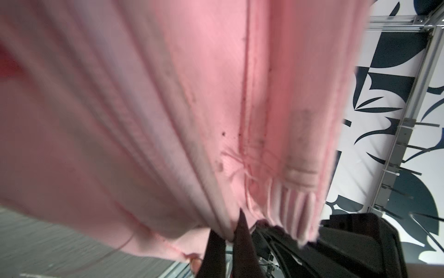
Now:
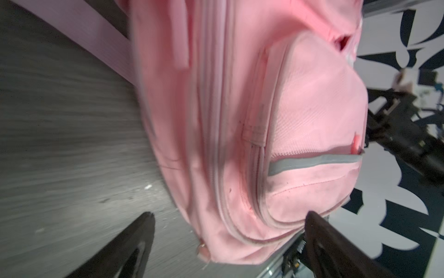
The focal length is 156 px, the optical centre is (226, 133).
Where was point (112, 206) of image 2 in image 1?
out of view
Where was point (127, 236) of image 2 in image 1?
on the gripper
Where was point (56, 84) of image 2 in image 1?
out of view
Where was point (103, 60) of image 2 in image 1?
out of view
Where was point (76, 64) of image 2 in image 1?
out of view
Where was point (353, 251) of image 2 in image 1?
on the gripper
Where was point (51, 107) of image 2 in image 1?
out of view
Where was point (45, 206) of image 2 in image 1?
out of view
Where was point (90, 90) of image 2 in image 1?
out of view
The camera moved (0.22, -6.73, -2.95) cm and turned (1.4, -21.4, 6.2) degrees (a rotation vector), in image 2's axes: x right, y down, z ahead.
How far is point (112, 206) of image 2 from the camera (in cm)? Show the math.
In image 1: out of view, so can't triangulate
Estimated depth ~ 13.9 cm
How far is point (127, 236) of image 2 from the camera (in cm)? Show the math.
In image 1: it moves with the camera, so can't triangulate
Estimated depth ~ 7.3 cm
